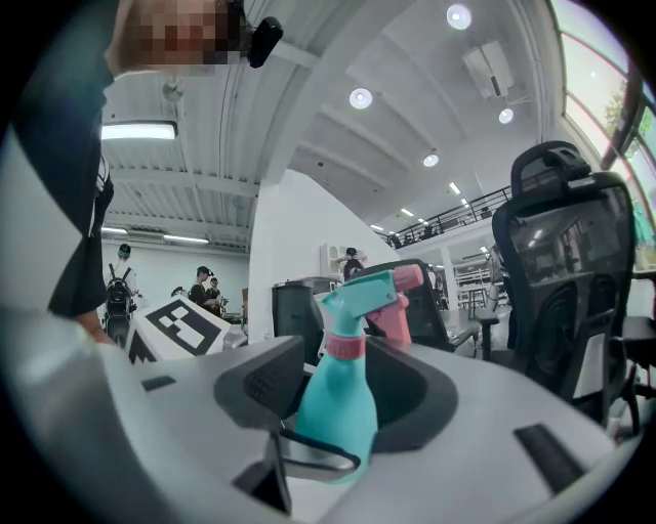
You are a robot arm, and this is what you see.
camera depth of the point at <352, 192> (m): 5.9
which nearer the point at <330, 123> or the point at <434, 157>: point at <330, 123>
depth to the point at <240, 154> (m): 1.6
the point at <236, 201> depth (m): 2.5
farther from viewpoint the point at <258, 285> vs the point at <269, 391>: point at <258, 285>
